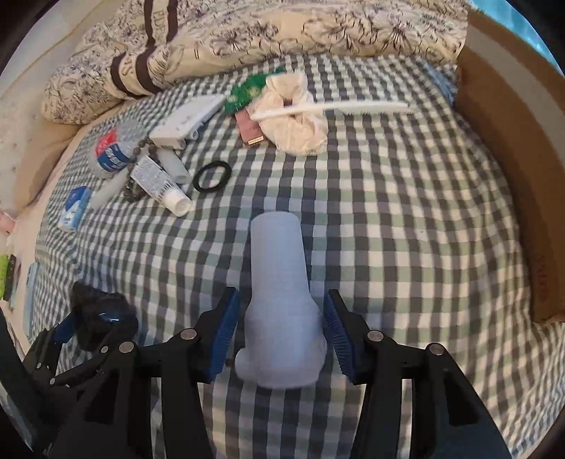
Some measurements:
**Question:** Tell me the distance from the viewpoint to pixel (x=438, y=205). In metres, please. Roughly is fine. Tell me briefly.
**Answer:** Roughly 0.14 m from the viewpoint.

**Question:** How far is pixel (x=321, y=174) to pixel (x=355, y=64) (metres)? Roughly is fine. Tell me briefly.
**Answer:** 0.22 m

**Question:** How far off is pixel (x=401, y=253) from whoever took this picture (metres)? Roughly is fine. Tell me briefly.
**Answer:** About 0.13 m.

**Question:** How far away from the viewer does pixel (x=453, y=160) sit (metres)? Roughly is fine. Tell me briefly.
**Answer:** About 0.15 m.

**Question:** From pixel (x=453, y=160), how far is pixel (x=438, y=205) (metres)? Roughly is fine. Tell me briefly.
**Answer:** Best guess: 0.06 m.

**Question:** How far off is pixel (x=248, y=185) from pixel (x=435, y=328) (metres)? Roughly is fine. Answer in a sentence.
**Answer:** The distance is about 0.18 m.

